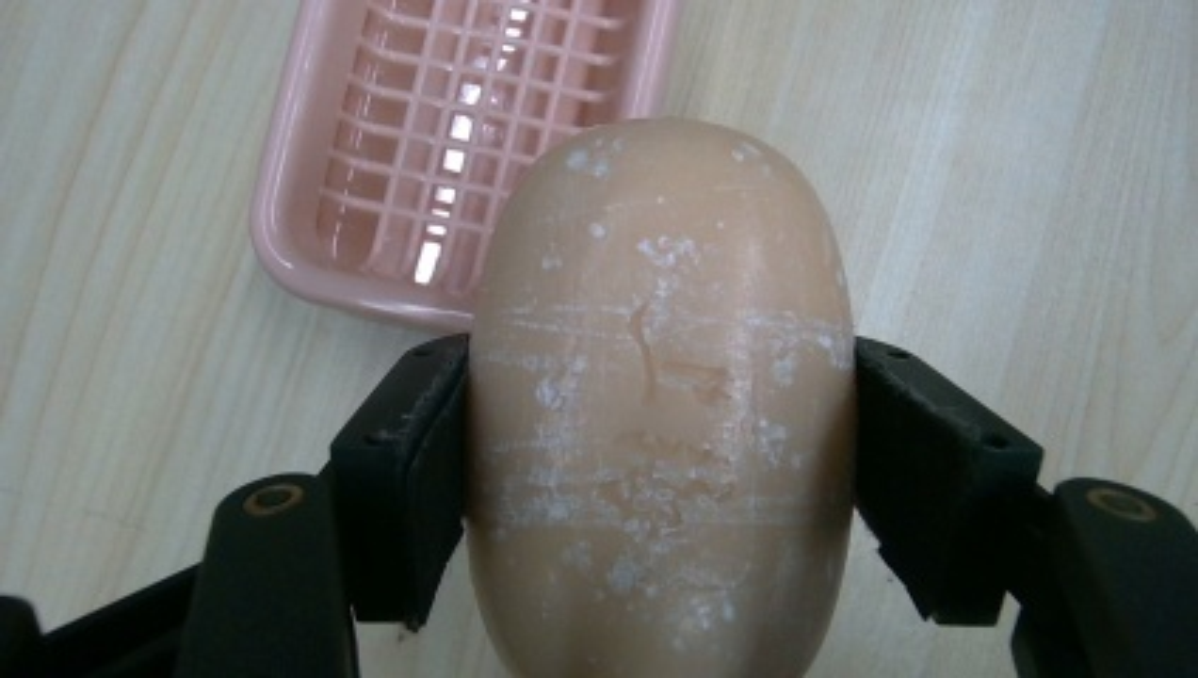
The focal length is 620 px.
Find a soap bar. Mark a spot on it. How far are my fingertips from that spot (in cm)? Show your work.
Where the fingertips would meet: pixel (651, 380), depth ≈ 11.4 cm
Soap bar: pixel (662, 396), depth ≈ 7.4 cm
Forward = object depth − fingertip depth = 7.4 − 11.4 = -4.0 cm
Right of the fingertips ≈ -0.2 cm
Down from the fingertips ≈ -0.1 cm
Straight-line distance = √(forward² + right² + down²) = √((-4.0)² + (-0.2)² + (-0.1)²) = 4.0 cm
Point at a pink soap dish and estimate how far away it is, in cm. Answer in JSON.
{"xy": [433, 91], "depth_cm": 15.9}
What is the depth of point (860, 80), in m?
0.169
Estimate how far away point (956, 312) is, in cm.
16.5
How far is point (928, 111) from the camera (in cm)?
16.8
